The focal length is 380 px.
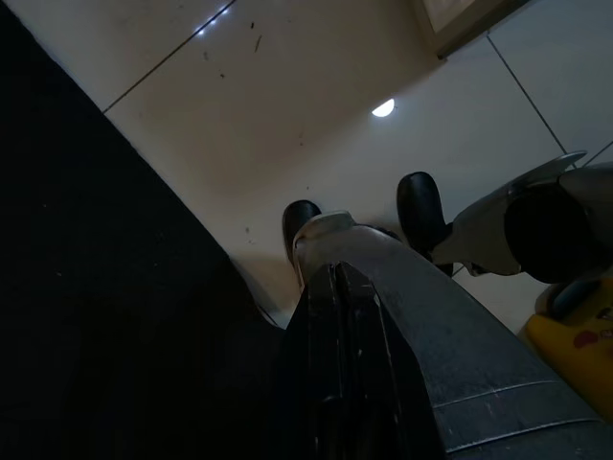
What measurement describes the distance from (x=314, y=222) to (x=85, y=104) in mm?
458

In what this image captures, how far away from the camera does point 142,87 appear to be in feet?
1.961

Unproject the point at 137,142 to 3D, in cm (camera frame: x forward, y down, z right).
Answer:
(60.7, -14.3, -27.2)

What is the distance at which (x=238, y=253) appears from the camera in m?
0.647

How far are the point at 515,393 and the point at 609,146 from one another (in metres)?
0.776

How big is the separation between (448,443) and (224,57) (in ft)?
2.056

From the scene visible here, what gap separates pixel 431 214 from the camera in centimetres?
60.8

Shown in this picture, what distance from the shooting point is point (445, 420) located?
91 millimetres

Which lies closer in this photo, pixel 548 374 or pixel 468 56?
pixel 548 374

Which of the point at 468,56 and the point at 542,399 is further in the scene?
the point at 468,56

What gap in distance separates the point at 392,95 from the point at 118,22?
1.449 feet

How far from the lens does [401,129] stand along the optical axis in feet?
2.107

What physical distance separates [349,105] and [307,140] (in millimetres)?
88

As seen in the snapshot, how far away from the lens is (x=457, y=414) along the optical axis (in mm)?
95

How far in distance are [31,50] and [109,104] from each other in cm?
12.5

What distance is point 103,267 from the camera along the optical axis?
529 millimetres

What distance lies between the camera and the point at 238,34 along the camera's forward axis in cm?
59.3

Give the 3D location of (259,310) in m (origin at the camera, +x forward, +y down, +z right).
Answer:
(0.647, 0.133, -0.082)

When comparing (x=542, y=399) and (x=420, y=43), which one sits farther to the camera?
(x=420, y=43)

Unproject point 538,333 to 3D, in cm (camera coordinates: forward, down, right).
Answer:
(70.9, 19.2, 43.3)

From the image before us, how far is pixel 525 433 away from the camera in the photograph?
0.307ft
